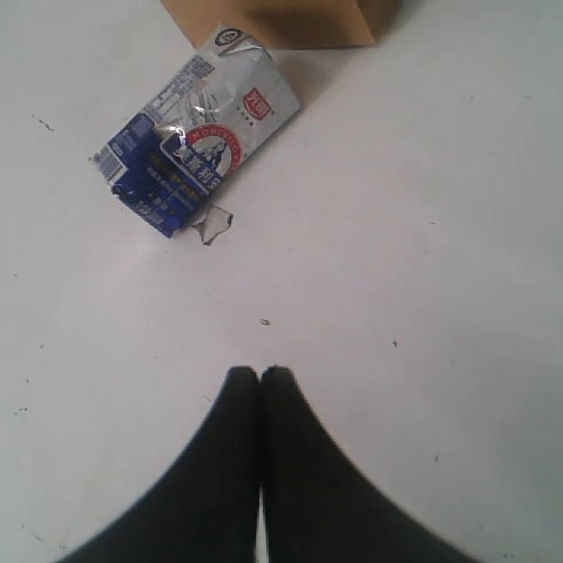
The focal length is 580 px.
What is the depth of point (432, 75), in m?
0.262
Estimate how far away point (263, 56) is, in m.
0.266
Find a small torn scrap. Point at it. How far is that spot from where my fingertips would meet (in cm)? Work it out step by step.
Where the fingertips would meet: at (259, 409), depth ≈ 12.0 cm
Small torn scrap: at (218, 222), depth ≈ 28.7 cm
Forward = object depth − fingertip depth = 28.7 − 12.0 = 16.7 cm
Right of the fingertips ≈ -1.8 cm
Down from the fingertips ≈ -4.8 cm
Distance = √(forward² + right² + down²) = √(16.7² + (-1.8)² + (-4.8)²) = 17.5 cm
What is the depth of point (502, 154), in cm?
22.3
